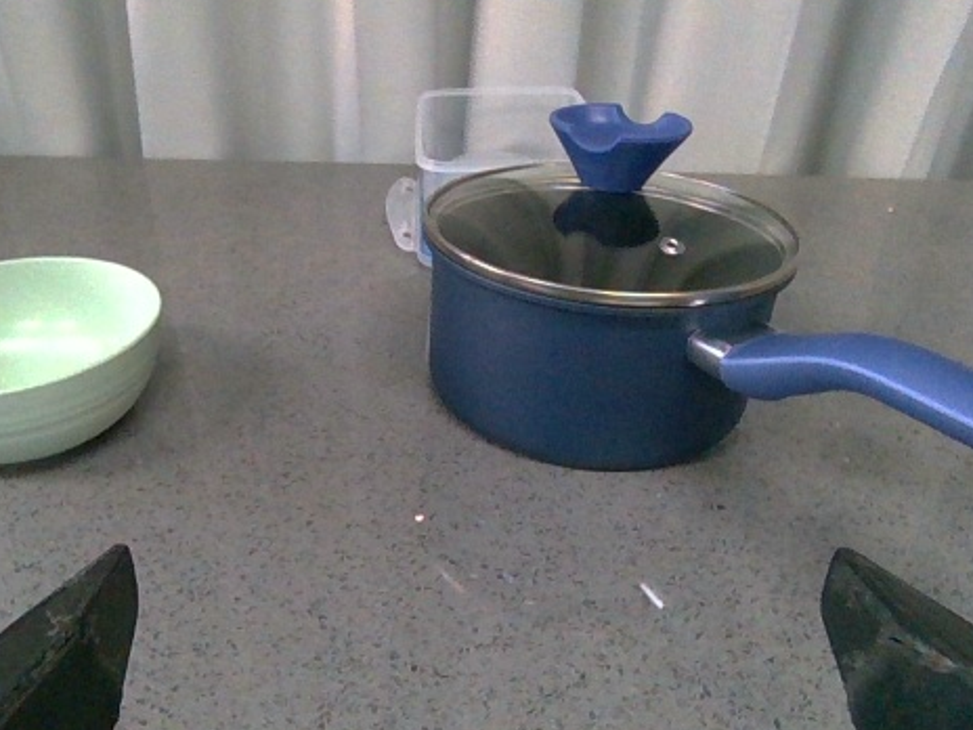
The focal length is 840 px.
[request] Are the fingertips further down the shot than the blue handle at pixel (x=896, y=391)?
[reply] yes
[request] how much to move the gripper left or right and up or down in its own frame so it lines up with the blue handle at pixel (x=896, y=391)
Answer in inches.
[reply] right: 5.9 in and down: 2.5 in
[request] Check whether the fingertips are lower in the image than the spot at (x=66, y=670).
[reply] no
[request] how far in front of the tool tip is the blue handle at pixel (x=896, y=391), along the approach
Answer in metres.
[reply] about 0.150 m
